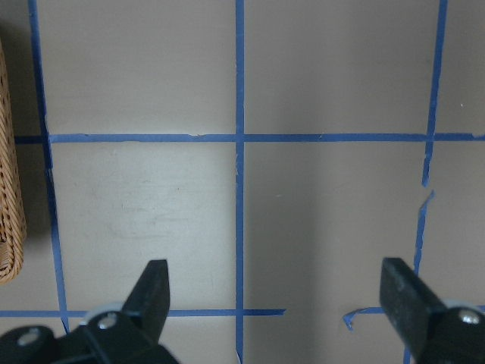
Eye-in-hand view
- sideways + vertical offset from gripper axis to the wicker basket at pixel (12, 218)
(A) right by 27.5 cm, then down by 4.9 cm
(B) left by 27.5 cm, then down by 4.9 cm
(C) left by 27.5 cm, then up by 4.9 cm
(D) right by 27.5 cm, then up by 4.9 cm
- B
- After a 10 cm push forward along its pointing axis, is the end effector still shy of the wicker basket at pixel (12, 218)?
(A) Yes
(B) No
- A
